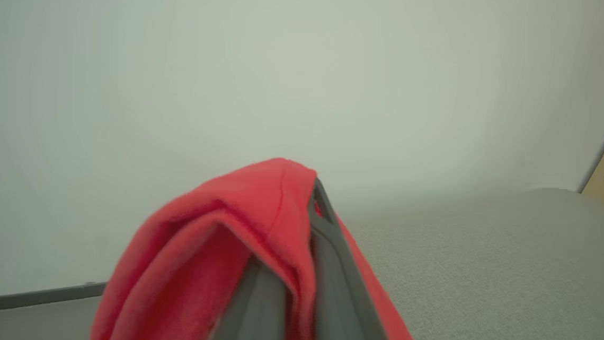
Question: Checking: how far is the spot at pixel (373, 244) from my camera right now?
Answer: 0.460m

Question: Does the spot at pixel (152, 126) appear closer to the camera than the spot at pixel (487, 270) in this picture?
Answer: No

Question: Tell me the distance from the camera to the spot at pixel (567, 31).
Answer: 0.774m

